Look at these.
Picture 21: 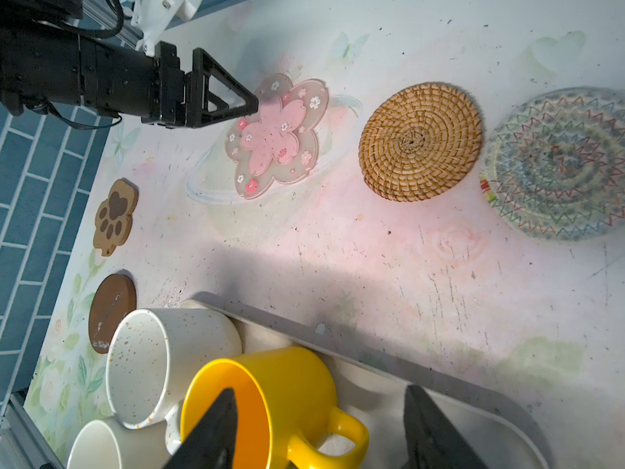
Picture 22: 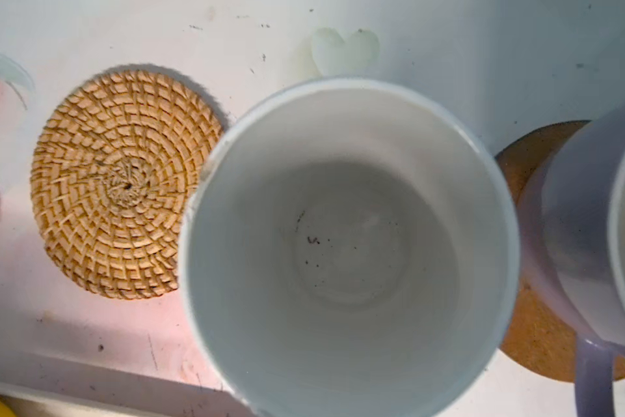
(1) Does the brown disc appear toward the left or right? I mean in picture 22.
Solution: right
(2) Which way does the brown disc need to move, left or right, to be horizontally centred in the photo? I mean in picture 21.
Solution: right
